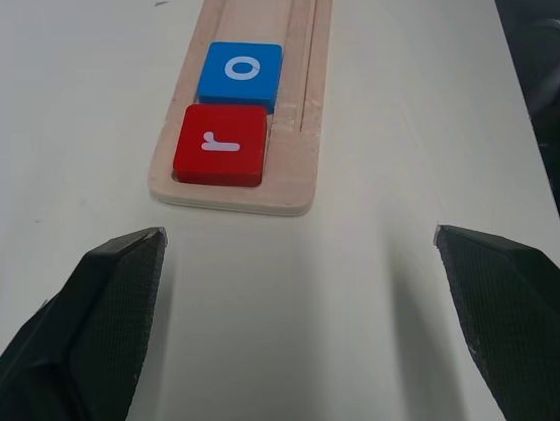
distance from camera to point (135,349) - 8.3 cm
point (361,113) to point (317,337) depth separation - 3.5 cm
viewer distance to point (385,303) - 11.6 cm
camera proximity point (475,283) vs point (351,60) - Point (475,283)
point (241,360) distance to camera - 10.9 cm
